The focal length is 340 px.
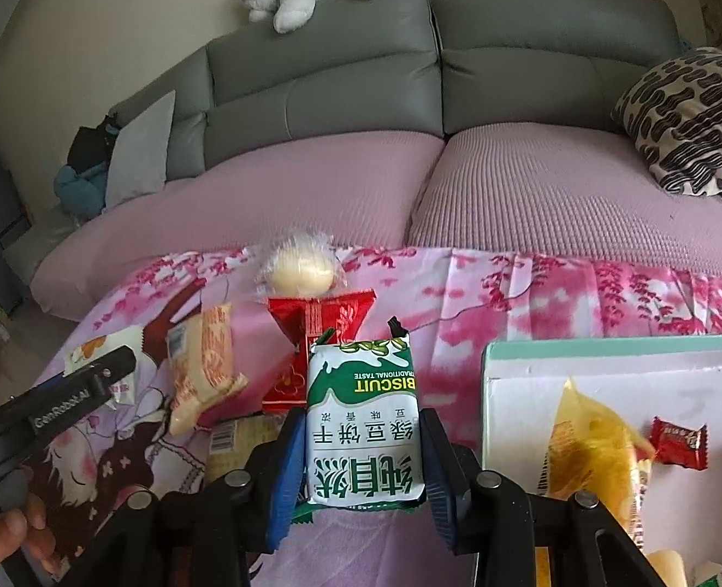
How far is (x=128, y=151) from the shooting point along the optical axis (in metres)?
1.00

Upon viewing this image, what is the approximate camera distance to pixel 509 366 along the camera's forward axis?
6.86 inches

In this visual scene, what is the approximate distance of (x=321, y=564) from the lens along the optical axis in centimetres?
12.1

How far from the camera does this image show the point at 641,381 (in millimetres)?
150

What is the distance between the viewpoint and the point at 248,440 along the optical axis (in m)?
0.17

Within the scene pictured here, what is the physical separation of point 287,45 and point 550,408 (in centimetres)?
108.5

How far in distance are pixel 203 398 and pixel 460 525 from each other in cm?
17.1

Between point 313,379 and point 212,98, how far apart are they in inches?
50.25

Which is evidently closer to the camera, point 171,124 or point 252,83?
point 252,83

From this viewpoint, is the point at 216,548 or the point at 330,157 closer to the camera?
the point at 216,548

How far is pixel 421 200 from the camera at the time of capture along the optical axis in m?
0.47

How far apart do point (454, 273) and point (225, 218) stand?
0.40 metres

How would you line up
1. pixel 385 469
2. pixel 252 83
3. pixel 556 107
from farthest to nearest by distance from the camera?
pixel 252 83, pixel 556 107, pixel 385 469

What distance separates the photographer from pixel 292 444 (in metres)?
0.09

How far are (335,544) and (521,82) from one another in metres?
0.89

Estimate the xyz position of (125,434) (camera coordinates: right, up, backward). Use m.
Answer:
(-0.186, -0.106, -0.199)

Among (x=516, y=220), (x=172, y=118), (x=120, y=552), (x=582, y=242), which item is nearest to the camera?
(x=120, y=552)

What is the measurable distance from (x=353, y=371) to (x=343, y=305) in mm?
82

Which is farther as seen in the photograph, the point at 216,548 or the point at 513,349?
the point at 513,349

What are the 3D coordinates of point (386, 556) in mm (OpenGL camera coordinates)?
(12, -121, -121)

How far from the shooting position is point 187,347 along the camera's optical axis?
20.3 cm

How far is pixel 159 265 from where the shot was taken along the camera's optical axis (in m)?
0.41

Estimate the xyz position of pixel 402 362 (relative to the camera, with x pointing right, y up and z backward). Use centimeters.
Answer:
(1.5, -2.5, -11.9)
